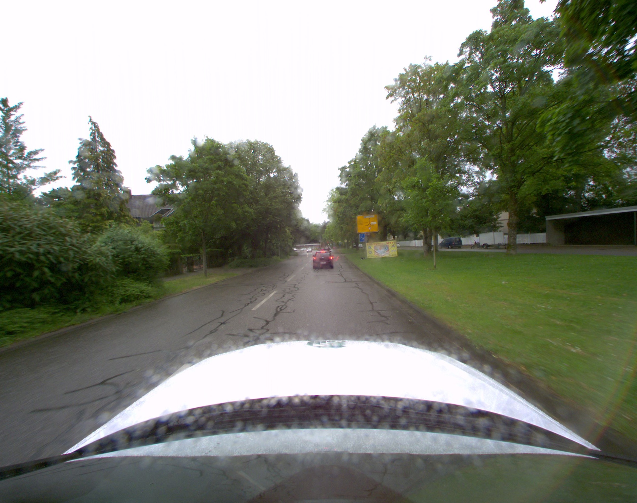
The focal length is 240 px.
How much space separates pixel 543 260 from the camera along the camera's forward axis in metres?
12.3

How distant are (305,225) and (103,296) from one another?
55.2 meters

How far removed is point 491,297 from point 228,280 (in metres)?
13.1

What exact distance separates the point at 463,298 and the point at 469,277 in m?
3.37

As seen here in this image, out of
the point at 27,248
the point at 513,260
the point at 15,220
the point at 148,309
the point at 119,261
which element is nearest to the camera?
the point at 27,248

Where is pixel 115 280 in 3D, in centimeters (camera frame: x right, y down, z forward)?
(-744, 108, 854)

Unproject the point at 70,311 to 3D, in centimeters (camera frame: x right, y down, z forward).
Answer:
(-673, 161, 634)

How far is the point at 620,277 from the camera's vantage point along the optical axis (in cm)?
711

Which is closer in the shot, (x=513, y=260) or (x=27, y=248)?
(x=27, y=248)

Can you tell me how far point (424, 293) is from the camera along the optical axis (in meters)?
7.03

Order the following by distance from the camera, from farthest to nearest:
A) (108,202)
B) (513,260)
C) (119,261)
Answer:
(108,202)
(513,260)
(119,261)

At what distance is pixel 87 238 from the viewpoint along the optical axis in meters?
7.36

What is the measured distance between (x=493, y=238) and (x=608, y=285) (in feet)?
89.7

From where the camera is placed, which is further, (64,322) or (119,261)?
(119,261)

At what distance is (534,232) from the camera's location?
29.6 m

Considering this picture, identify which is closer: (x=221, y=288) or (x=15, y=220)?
(x=15, y=220)

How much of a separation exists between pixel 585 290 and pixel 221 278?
15.6 m

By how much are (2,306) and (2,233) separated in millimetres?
1518

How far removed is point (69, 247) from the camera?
20.3 ft

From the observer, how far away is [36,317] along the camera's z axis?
538cm

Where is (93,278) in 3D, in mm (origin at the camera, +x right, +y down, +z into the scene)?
(-6387, 786, 6627)

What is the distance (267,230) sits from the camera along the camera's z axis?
33.5m

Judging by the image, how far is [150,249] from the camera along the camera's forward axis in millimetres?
8856
